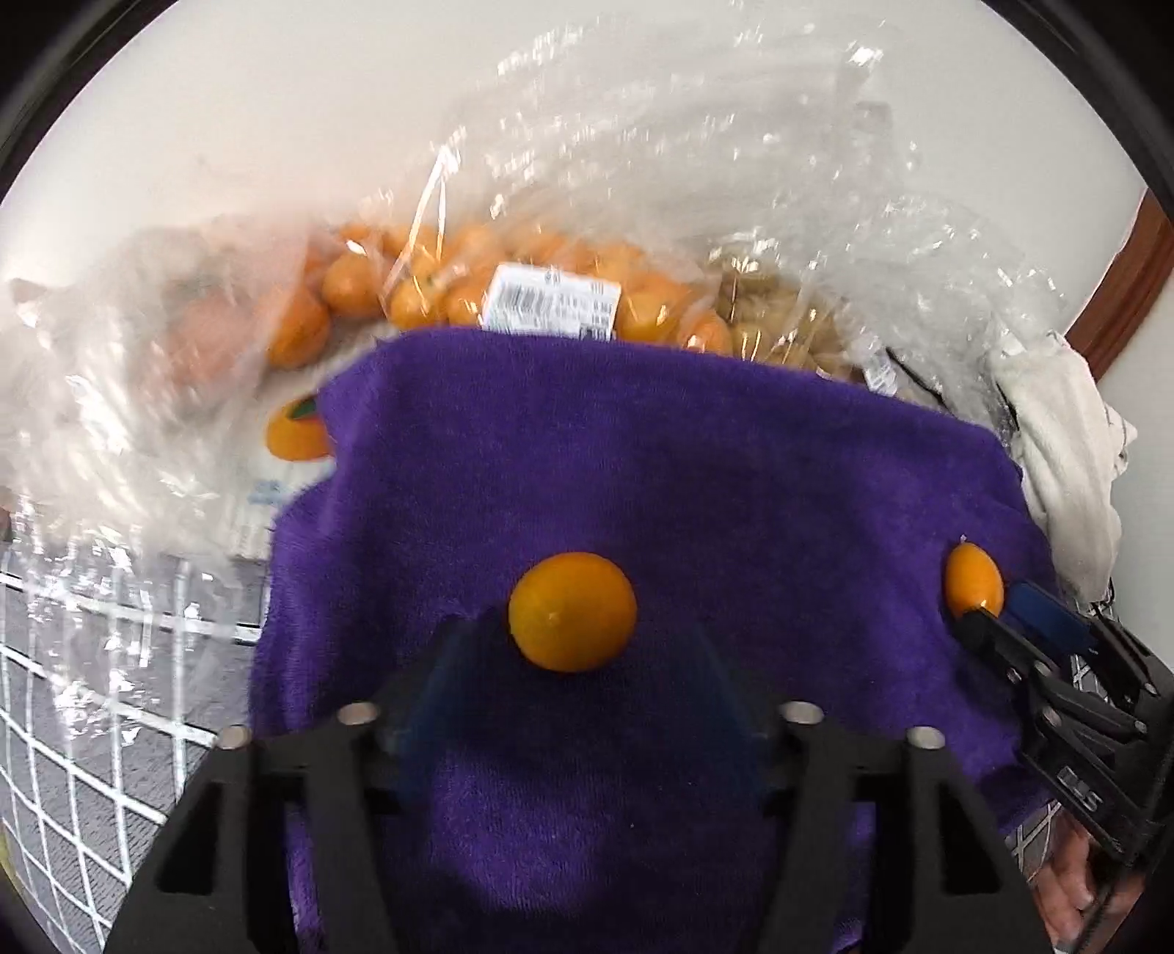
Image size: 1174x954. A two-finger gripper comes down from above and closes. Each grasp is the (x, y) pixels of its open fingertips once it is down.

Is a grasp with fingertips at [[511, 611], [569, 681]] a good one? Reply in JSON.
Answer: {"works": false, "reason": "too_narrow"}

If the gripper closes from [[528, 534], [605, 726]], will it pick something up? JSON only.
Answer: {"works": true}

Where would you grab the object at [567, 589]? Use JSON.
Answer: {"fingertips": [[481, 584], [652, 664]]}

